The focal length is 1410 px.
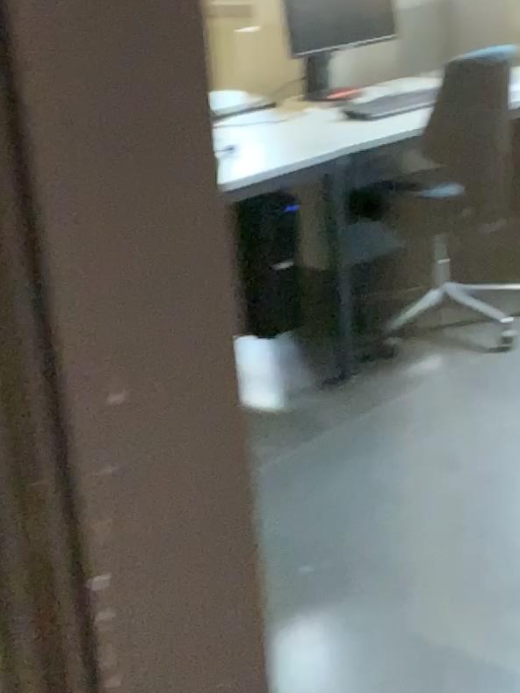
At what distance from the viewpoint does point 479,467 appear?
104 inches

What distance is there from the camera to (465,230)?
249cm

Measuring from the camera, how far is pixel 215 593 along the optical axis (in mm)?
347

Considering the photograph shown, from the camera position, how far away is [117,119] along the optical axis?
0.30 metres

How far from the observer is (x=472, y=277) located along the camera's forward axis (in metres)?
2.52

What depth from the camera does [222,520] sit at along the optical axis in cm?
34

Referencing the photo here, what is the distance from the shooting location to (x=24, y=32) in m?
0.28

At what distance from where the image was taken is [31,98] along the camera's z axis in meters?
0.28

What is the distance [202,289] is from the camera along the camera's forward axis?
325 millimetres
